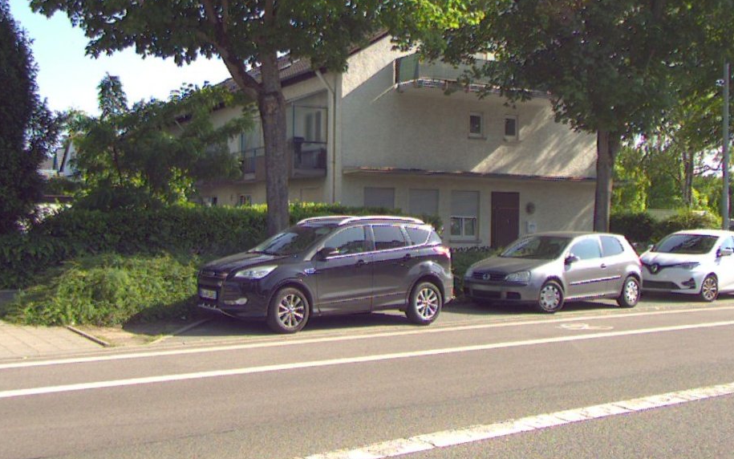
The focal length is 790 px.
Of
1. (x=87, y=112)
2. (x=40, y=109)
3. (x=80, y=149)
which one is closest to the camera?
(x=40, y=109)

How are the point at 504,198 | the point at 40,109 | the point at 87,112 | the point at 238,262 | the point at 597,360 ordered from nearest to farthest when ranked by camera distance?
the point at 597,360 → the point at 238,262 → the point at 40,109 → the point at 87,112 → the point at 504,198

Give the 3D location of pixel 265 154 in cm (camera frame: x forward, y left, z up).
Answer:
(1520, 198, 140)

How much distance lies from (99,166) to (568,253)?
1090 cm

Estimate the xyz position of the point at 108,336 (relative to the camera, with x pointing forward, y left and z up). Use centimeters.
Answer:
(997, 337, -135)

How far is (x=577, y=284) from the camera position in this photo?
16.1 m

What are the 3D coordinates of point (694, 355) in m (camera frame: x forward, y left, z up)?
(9.54, -3.56, -1.34)

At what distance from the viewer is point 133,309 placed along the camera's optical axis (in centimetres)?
1207

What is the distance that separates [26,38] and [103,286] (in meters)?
7.30

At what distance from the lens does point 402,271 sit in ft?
43.0

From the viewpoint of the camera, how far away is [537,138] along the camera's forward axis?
1224 inches

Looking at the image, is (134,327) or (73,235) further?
(73,235)

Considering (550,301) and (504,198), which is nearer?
(550,301)

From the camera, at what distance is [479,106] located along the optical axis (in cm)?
2962

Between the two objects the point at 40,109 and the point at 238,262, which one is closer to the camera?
the point at 238,262

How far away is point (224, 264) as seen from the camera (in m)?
11.4

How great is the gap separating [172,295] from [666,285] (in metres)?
13.3

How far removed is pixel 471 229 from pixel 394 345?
20.2m

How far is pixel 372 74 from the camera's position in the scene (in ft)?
88.8

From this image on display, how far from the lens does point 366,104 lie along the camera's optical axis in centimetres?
2699

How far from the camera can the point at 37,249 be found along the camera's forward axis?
15.4m

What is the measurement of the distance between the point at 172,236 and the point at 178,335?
7.41m

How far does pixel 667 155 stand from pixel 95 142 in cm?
2816
